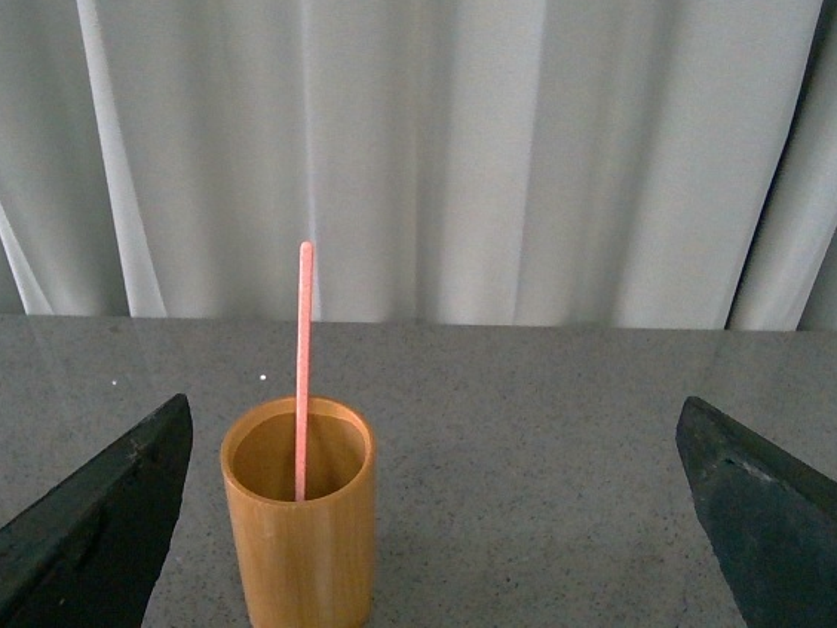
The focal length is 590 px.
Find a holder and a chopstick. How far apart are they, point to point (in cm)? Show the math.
Holder: pixel (302, 524), depth ≈ 28.6 cm
Chopstick: pixel (303, 361), depth ≈ 33.6 cm
Gap in the image plane ≈ 7.3 cm
Depth gap = 33.6 - 28.6 = 5.0 cm
Distance = sqrt(gap in the image plane^2 + depth gap^2) = sqrt(7.3^2 + 5.0^2) = 8.8 cm
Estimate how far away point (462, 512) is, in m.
0.429
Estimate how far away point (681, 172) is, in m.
0.555
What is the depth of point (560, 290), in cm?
62.4
